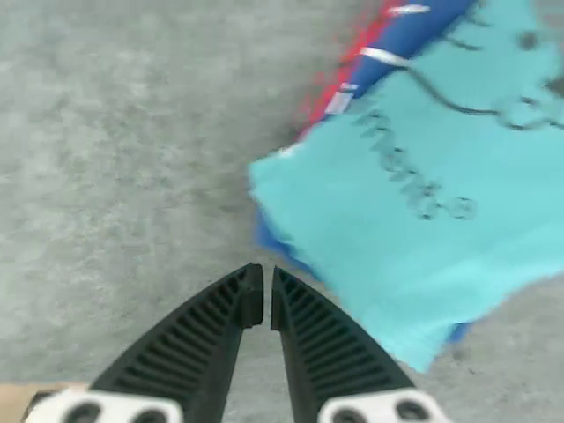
The depth at point 527,311 is 11.2 inches.
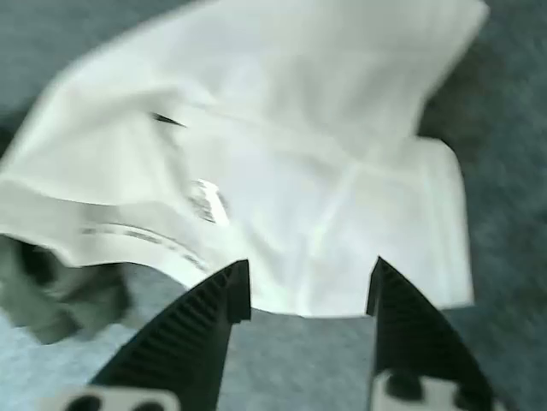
The depth at point 388,98 is 9.6 inches.
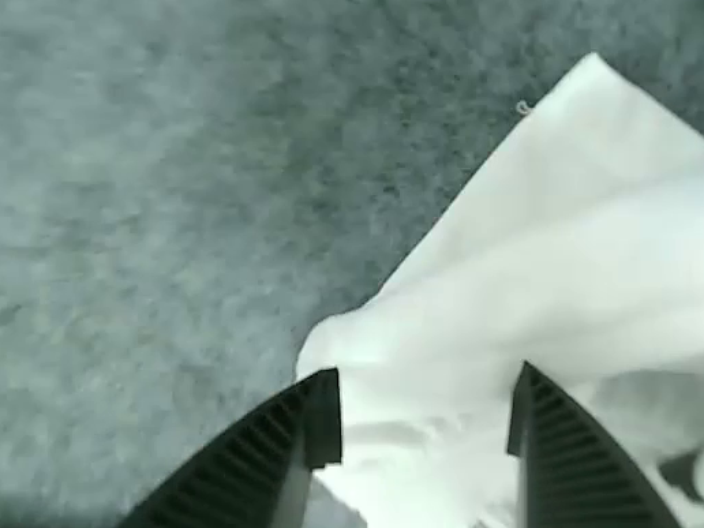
The depth at point 435,27 is 5.6 inches.
